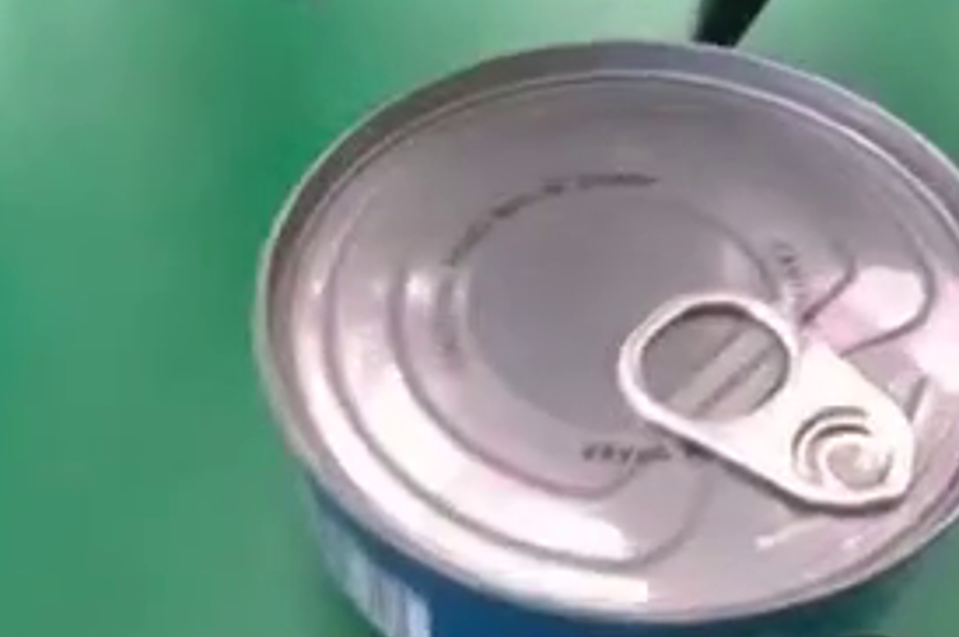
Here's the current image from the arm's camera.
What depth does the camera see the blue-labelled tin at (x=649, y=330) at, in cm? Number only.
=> 12.4
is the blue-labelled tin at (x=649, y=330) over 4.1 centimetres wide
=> yes
